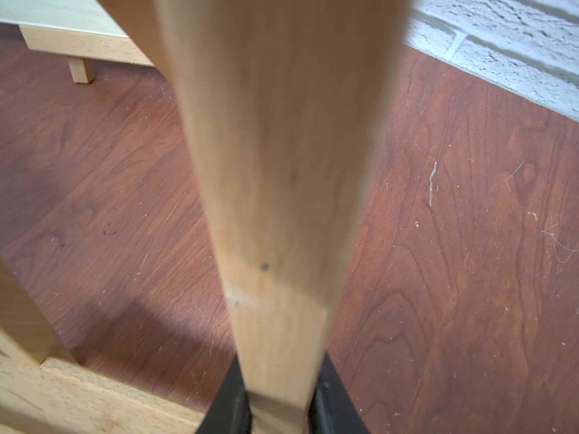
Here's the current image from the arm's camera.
Input: Estimate the camera's range to point (245, 385).
Output: 2.6 in
Input: For this image, determine the depth of point (462, 281).
Output: 8.3 in
Input: Work out how far point (505, 332) is from the camera's viewpoint.
Output: 7.7 in
Input: From point (462, 281), how far is point (245, 385)?
Output: 8.4 in
Input: Answer this for the image: point (144, 415) closer to the camera than point (449, 411)? (Y/N)
Output: Y
